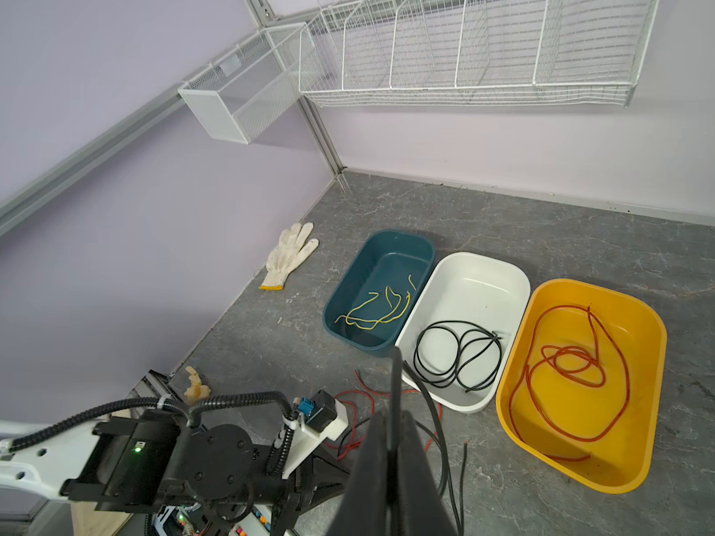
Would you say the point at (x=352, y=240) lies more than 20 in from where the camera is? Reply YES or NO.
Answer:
YES
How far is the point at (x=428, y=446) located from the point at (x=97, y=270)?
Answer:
Roughly 26.9 in in a straight line.
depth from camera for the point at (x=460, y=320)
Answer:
I'd estimate 21.1 in.
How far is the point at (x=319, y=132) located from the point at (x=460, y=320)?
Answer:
About 27.3 in, straight-line.
